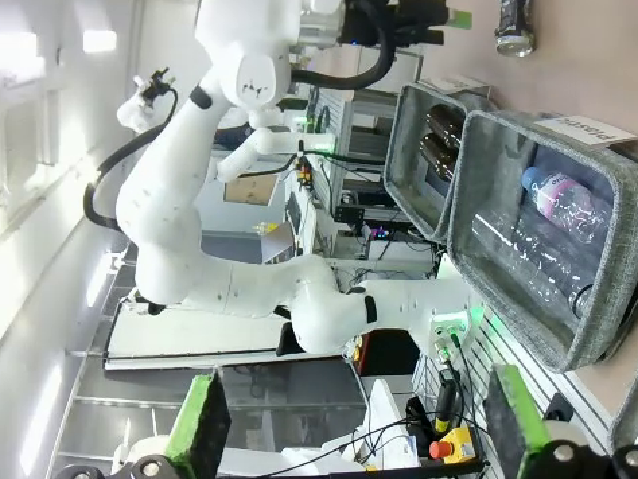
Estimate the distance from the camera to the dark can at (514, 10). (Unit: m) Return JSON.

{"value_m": 0.60}

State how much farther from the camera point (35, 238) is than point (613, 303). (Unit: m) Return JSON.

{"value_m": 2.49}

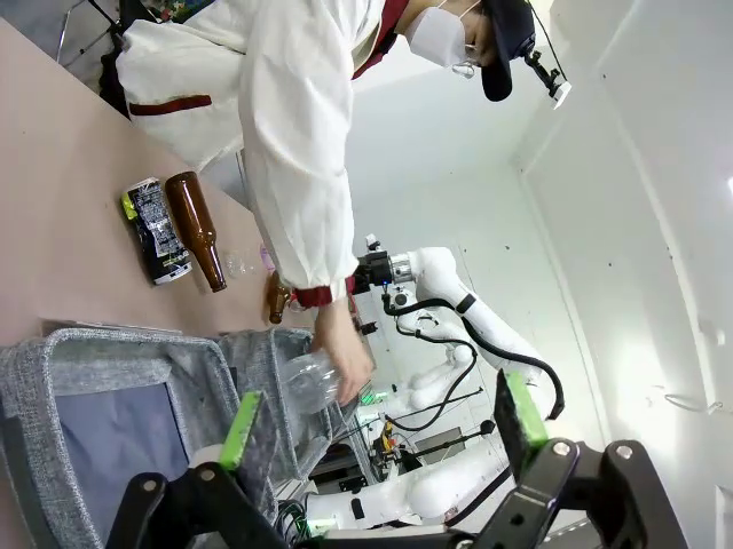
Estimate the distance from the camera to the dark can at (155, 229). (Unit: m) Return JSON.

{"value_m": 0.47}

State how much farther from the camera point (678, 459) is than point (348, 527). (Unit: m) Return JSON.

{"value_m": 1.40}

